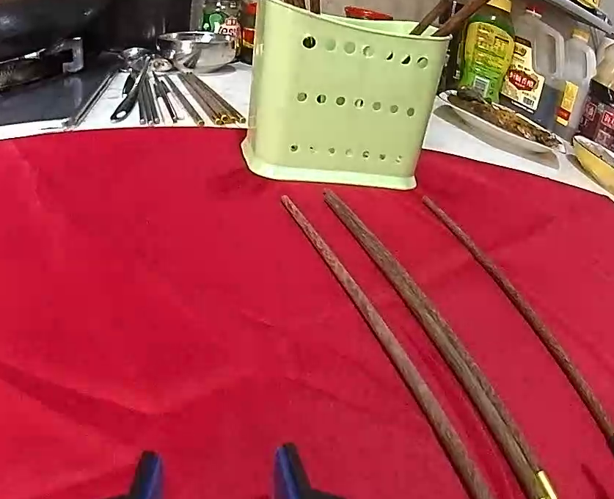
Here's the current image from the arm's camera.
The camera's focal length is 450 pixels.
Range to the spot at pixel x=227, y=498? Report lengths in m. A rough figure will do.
0.13 m
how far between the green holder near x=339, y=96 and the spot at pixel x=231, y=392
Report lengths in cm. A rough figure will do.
23 cm
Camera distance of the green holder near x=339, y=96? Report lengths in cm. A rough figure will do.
32 cm
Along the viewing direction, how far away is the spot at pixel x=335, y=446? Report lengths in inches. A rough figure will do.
6 in
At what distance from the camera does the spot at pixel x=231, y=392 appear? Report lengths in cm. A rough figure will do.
17 cm
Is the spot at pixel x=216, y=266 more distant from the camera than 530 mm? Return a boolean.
False
